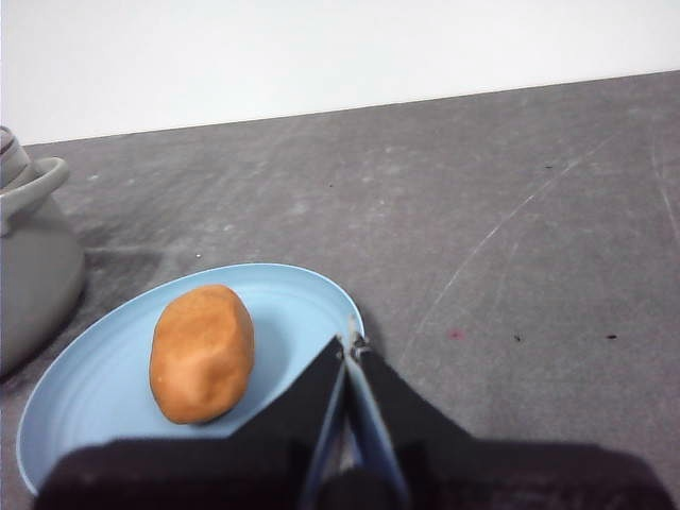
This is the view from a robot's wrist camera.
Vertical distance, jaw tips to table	125 mm
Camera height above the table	218 mm
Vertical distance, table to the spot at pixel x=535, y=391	0 mm
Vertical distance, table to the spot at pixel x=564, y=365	0 mm
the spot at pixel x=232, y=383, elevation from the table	33 mm
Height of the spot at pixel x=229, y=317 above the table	55 mm
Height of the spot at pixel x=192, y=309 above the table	60 mm
